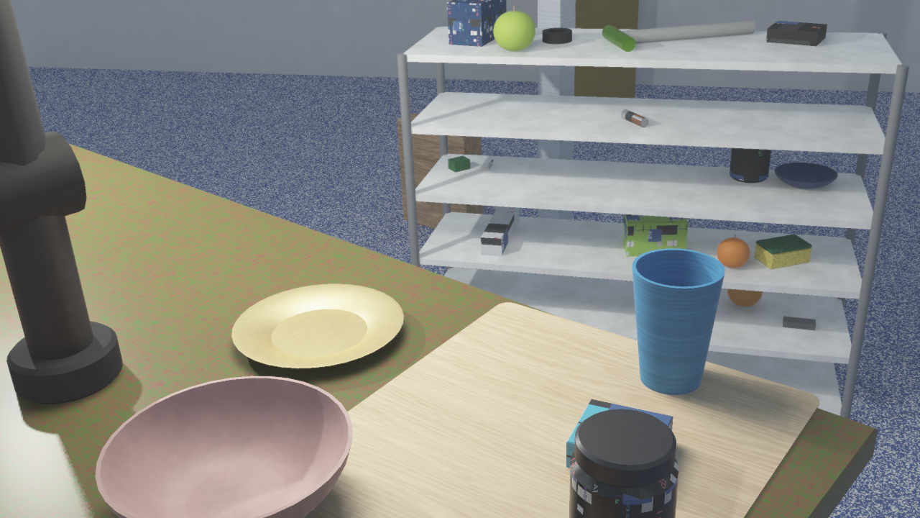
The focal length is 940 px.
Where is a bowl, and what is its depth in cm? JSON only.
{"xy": [228, 452], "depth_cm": 72.3}
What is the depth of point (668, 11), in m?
3.95
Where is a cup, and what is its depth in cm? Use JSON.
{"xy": [675, 316], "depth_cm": 74.2}
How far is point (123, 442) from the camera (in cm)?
68.0
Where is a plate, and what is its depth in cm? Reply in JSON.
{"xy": [318, 326], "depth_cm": 90.7}
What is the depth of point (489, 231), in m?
1.92
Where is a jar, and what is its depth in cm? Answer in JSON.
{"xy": [623, 467], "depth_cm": 49.8}
